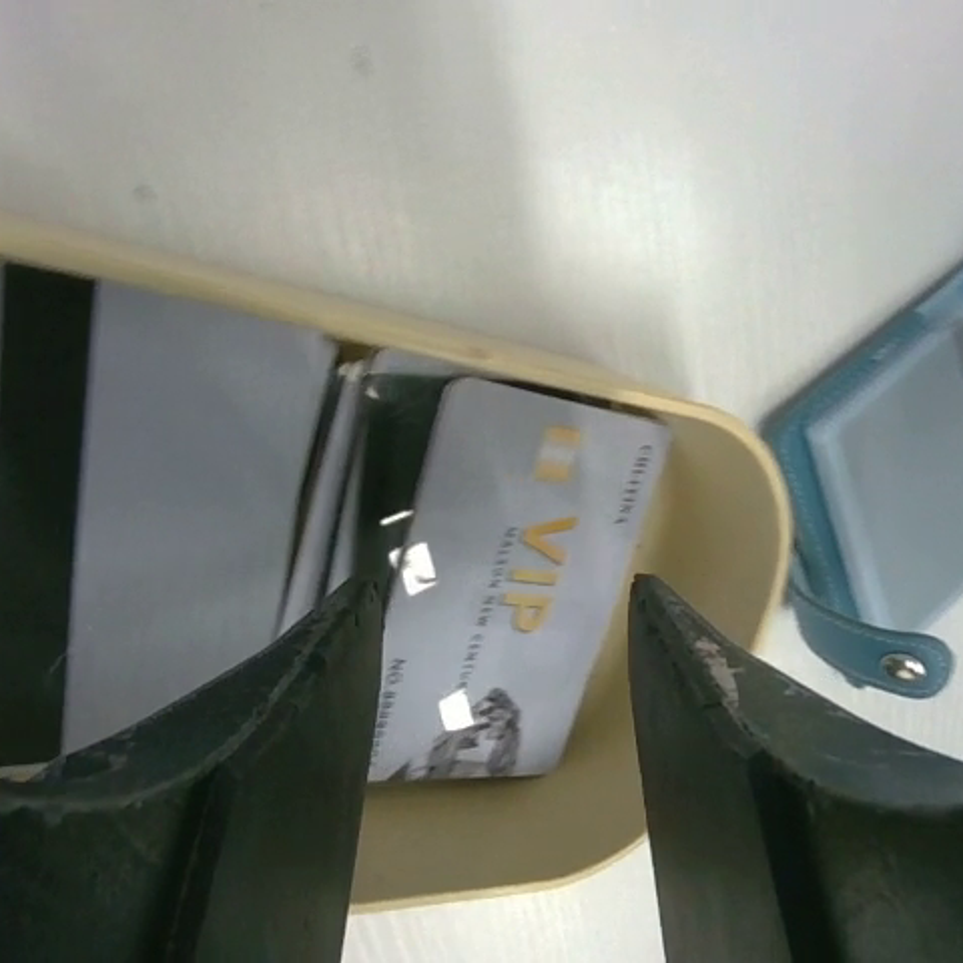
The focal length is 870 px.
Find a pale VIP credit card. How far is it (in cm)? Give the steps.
Position in the image: (514, 552)
Opposite edges: (426, 777), (544, 396)
Size in the image = √((544 - 426)² + (777 - 396)²) = 399 px
Physical size ≈ 8.4 cm
Distance from the camera = focal length × physical size / size in the image = 870 × 8.4 / 399 = 18.3 cm
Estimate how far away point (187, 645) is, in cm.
15.5
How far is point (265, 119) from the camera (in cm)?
14.3
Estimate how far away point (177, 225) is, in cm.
14.2
